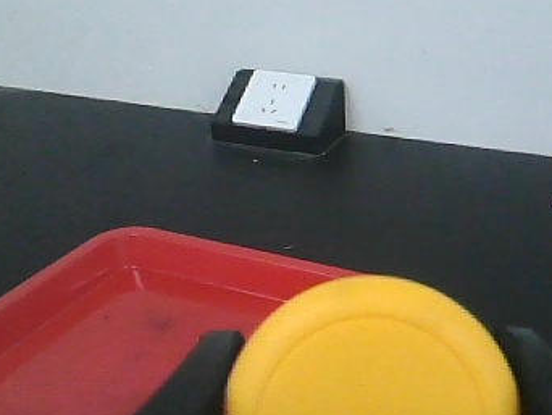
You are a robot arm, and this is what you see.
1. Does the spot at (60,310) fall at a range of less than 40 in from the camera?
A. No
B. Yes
B. Yes
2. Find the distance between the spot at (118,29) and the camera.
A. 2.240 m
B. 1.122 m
B. 1.122 m
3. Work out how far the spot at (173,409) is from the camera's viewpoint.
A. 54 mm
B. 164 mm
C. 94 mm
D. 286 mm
C. 94 mm
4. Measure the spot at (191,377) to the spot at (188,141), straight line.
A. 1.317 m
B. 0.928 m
B. 0.928 m
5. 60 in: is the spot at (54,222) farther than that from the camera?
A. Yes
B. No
B. No
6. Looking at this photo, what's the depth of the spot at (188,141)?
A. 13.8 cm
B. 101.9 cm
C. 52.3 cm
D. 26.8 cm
B. 101.9 cm
